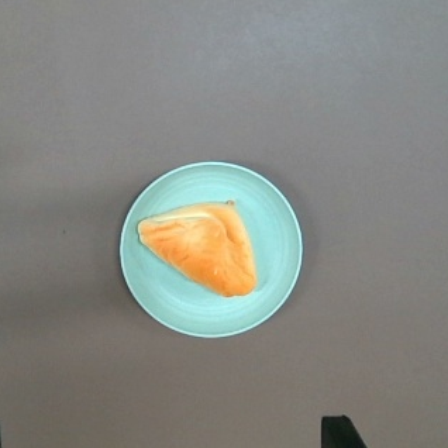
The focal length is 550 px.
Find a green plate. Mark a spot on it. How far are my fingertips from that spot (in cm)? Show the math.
Where the fingertips would meet: pixel (166, 413), depth ≈ 15.5 cm
Green plate: pixel (176, 302), depth ≈ 61.6 cm
Ahead = object depth - fingertip depth = 61.6 - 15.5 = 46.1 cm
Right of the fingertips ≈ -1.7 cm
Down from the fingertips ≈ 3.3 cm
Distance = √(ahead² + right² + down²) = √(46.1² + (-1.7)² + 3.3²) = 46.2 cm
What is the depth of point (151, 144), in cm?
59.4
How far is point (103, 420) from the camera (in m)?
0.665
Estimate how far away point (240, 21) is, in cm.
56.7
